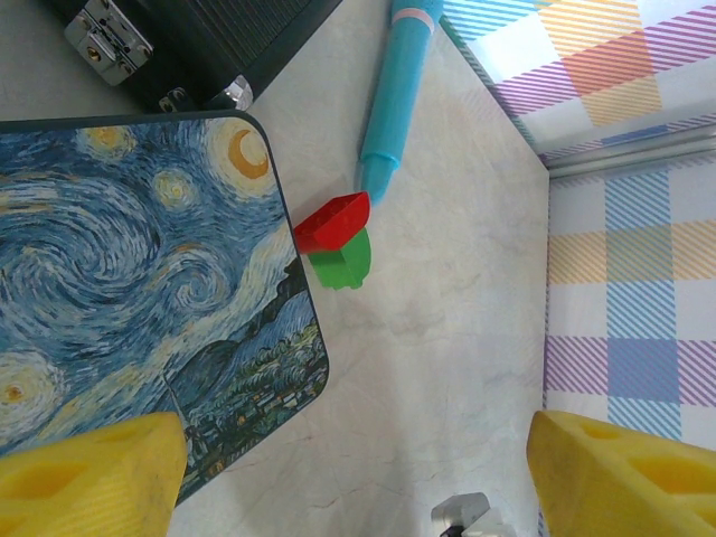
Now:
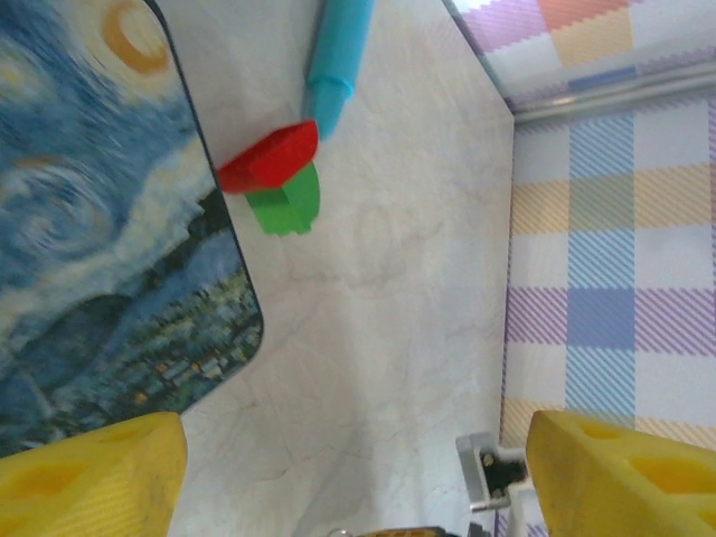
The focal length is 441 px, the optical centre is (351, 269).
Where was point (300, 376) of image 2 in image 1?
[349, 414]
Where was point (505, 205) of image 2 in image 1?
[541, 255]
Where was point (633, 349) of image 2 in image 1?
[678, 402]
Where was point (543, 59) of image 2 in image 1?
[575, 120]
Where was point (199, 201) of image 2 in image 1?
[285, 268]
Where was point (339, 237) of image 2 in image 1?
[385, 289]
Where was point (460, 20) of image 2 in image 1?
[494, 89]
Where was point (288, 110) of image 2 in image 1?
[343, 181]
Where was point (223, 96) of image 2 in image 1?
[292, 174]
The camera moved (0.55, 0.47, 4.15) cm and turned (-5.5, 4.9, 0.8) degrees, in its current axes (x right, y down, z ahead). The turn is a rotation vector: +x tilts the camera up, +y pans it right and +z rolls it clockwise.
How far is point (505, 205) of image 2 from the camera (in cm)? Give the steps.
Match in image 1: (541, 255)
Lens distortion: small
Corrected for the turn = (541, 255) rotated by (5.5, -4.9, -0.8) degrees = (499, 211)
Disparity in x = 499 - 505 = -6 px, too small to triangulate
Estimated depth ≈ 66.5 cm
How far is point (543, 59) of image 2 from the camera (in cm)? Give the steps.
Match in image 1: (575, 120)
Lens distortion: small
Corrected for the turn = (575, 120) rotated by (5.5, -4.9, -0.8) degrees = (534, 75)
Disparity in y = 75 - 59 = 16 px
Pixels from centre = 75 - 269 = -194 px
Depth = (focal length · move down - pixels from centre · move ahead) / disparity = (441 · 0.47 - (-194) · 4.15) / 16 = (207.27 - (-805.1)) / 16 = 1012.37 / 16 = 63.3 cm
